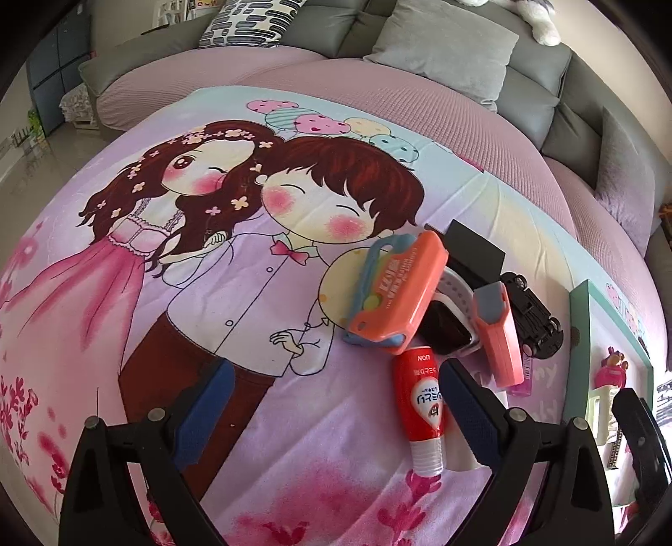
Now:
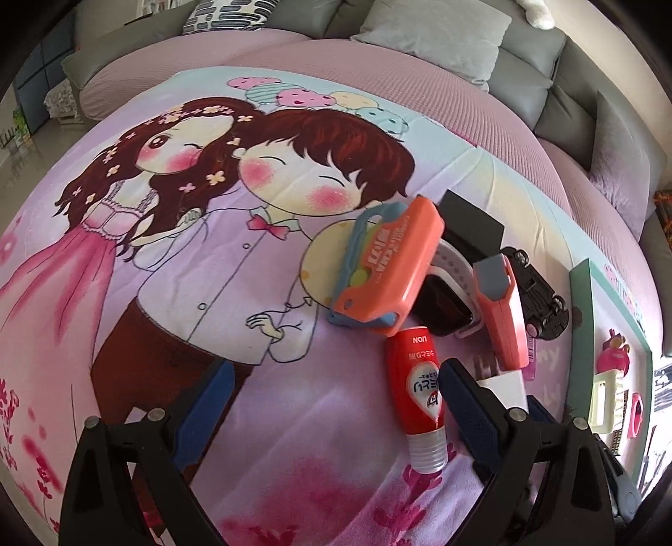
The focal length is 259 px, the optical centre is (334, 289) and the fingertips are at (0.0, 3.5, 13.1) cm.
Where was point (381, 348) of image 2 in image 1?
[389, 365]
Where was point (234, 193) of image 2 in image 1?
[257, 219]
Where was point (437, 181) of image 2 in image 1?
[444, 209]
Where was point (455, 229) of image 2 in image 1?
[458, 258]
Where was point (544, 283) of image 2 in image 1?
[540, 306]
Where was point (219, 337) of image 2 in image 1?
[245, 351]
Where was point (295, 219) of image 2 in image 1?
[314, 246]
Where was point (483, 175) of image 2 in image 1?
[488, 201]
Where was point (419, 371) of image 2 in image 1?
[423, 385]
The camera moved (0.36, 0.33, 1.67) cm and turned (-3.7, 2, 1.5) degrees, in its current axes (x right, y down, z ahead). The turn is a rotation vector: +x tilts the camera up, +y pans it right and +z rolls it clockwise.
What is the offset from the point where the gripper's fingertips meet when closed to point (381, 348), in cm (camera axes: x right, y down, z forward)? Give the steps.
Same point in image 1: (389, 365)
Lens distortion: small
Corrected for the turn = (389, 365) rotated by (3.7, -2, -1.5) degrees = (381, 345)
Shift in y = 345 - 348 = -3 px, too small to triangulate
Estimated depth ~ 13.1 cm
Right of the camera = (x - centre x) * depth / focal length = (381 - 334) * 13.1 / 259 = 2.4 cm
Down from the camera = (y - centre y) * depth / focal length = (348 - 289) * 13.1 / 259 = 3.0 cm
Offset = (right, down, depth) - fingertips = (2.4, 3.0, 13.1) - (0.0, 3.5, 13.1) = (2.4, -0.5, 0.0) cm
Between the fingers? maybe
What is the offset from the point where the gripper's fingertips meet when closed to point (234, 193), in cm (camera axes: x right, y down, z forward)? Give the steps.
Same point in image 1: (257, 219)
Lens distortion: too large to triangulate
Estimated depth ~ 15.3 cm
Right of the camera ~ -6.6 cm
Down from the camera ~ -6.3 cm
Offset = (right, down, depth) - fingertips = (-6.6, -6.3, 15.3) - (0.0, 3.5, 13.1) = (-6.6, -9.8, 2.2) cm
Between the fingers? no
